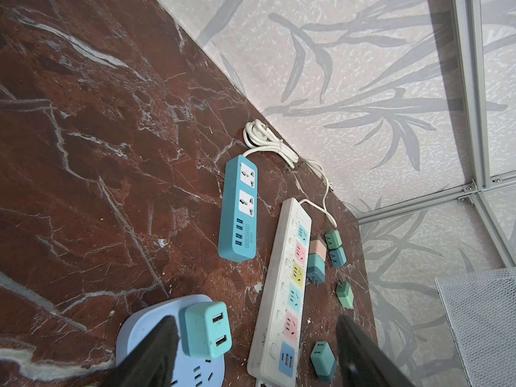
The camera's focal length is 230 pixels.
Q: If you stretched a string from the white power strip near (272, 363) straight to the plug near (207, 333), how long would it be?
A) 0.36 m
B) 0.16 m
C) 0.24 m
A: B
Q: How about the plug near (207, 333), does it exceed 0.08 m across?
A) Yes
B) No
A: B
